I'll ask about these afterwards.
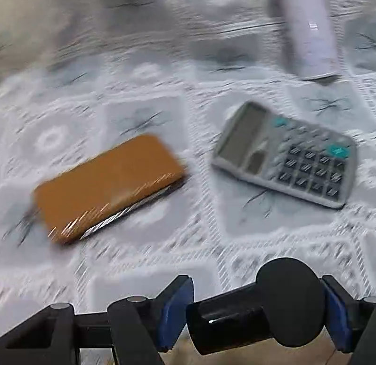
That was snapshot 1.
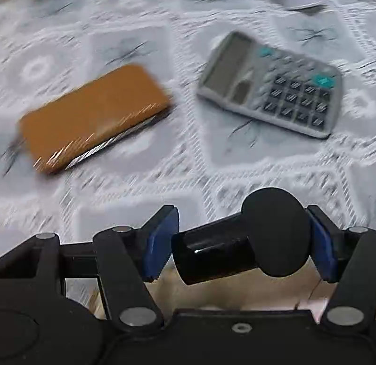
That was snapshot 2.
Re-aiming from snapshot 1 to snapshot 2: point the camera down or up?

down

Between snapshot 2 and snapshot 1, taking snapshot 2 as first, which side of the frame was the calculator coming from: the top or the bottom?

the top

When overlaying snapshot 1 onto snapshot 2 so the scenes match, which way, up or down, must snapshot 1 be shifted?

up

